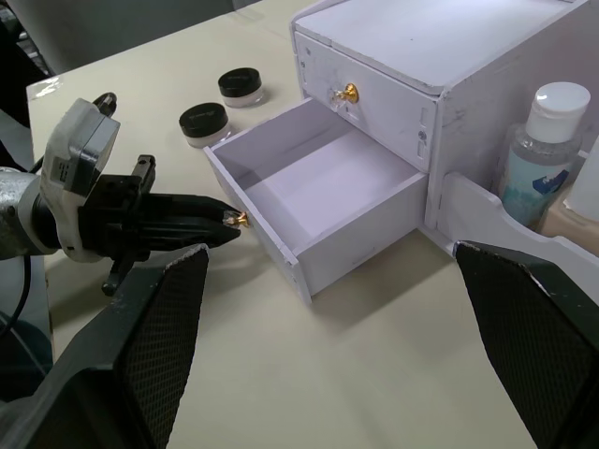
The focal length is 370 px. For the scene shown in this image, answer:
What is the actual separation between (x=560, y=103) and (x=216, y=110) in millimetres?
321

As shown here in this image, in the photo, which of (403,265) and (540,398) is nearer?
(540,398)

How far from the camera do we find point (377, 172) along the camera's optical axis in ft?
0.996

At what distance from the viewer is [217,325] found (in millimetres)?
250

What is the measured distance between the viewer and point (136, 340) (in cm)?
6.1

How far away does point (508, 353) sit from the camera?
3.09 inches

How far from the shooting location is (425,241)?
0.271 metres

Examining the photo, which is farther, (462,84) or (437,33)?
(437,33)

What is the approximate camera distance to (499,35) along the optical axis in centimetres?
21.2

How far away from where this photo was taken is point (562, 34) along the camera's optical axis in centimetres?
20.4

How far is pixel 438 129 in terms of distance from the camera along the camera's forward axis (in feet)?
0.654

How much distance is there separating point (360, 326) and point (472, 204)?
0.331ft

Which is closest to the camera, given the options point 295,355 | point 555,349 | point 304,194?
point 555,349

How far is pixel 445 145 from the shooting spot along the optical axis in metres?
0.208

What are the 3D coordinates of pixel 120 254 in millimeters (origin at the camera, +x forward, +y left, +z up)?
(255, 125, -24)

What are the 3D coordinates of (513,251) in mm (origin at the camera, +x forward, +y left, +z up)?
(86, -50, -7)

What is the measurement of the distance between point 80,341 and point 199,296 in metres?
0.034

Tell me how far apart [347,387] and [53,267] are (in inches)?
10.48

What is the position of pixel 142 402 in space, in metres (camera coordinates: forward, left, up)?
(0.062, 0.027, -0.031)

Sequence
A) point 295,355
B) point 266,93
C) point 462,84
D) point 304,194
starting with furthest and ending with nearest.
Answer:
point 266,93 → point 304,194 → point 295,355 → point 462,84

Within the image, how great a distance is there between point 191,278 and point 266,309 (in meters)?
0.173

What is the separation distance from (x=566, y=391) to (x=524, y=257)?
1.08 inches

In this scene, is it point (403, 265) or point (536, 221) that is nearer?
point (536, 221)
